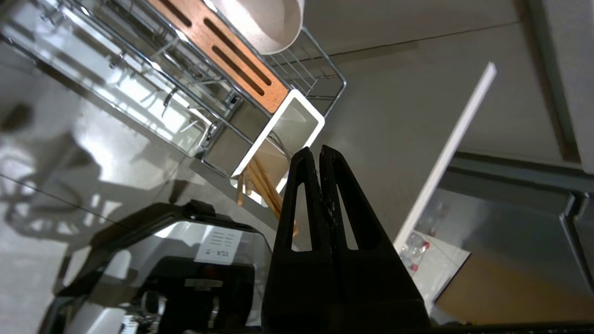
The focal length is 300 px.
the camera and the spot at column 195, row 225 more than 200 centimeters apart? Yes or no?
No
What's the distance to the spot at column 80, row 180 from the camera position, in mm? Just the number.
779
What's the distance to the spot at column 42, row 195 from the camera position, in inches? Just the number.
29.5
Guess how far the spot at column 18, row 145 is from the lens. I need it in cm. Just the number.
70.2
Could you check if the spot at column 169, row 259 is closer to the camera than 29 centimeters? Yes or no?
No
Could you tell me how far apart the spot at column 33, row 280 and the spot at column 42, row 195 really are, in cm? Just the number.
23.4
